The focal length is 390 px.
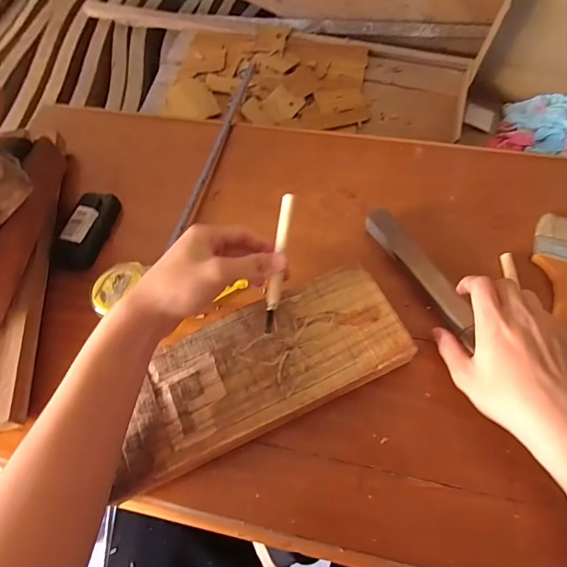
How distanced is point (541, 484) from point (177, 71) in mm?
875

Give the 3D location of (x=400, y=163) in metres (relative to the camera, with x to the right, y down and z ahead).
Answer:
(0.155, -0.159, 0.521)

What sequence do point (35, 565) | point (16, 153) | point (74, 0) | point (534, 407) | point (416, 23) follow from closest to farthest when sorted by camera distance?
point (35, 565) < point (534, 407) < point (16, 153) < point (416, 23) < point (74, 0)

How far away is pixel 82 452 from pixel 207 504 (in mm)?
137

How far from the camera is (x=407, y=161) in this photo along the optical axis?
521mm

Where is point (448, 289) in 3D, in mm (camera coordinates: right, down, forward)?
(170, 6, 407)

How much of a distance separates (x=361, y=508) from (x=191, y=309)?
227mm

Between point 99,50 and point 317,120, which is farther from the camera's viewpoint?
point 99,50

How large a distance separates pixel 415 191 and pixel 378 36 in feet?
1.714

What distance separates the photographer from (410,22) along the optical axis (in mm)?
805

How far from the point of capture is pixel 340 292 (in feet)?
1.309

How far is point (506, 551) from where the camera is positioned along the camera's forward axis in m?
0.322

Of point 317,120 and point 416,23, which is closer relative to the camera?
point 317,120

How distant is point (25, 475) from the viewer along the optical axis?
25.4cm

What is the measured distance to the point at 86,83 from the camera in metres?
0.841

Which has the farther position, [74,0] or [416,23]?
[74,0]

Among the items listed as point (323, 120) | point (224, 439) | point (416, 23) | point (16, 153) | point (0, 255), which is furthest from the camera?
point (416, 23)

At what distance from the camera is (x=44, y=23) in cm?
88.7

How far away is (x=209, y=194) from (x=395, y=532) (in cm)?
42.1

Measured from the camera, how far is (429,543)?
33.1cm

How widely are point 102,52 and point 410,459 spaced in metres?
1.001

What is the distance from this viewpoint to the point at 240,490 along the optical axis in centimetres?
35.5

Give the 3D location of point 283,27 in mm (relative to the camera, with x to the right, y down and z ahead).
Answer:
(-1, -540, 834)
